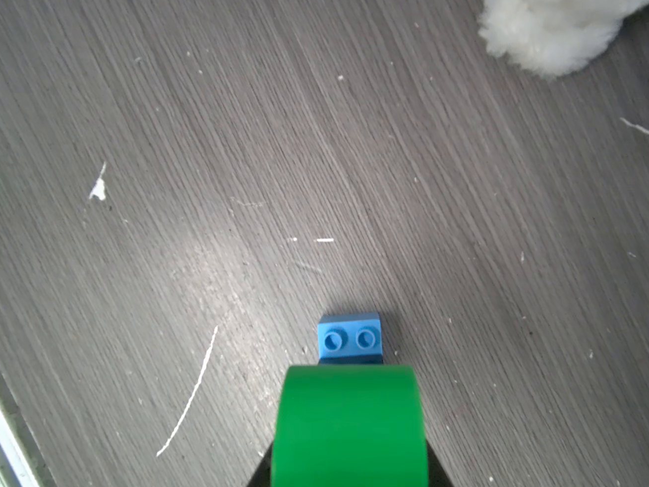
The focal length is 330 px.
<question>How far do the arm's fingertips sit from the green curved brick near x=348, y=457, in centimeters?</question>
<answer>3.0 cm</answer>
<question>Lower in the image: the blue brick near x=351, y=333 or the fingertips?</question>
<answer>the fingertips</answer>
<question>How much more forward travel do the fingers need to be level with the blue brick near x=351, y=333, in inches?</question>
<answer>2.7 in</answer>
